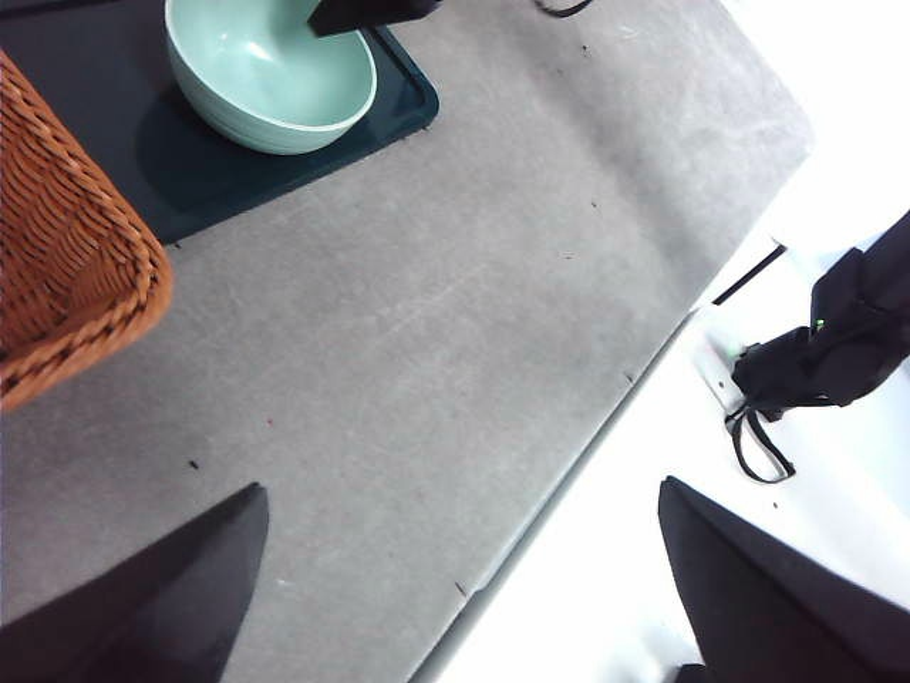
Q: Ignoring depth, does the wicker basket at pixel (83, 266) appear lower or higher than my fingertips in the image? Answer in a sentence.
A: In the image, the wicker basket at pixel (83, 266) appears higher than the fingertips.
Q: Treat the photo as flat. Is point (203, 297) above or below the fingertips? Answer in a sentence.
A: Point (203, 297) appears above the fingertips in the photo.
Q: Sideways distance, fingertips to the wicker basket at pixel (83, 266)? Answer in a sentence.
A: The sideways correction needed to align the end effector with the wicker basket is 175 mm to the left.
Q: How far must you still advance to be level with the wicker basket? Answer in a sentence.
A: The forward offset of the wicker basket from the gripper's fingertips along the approach axis is 184 mm.
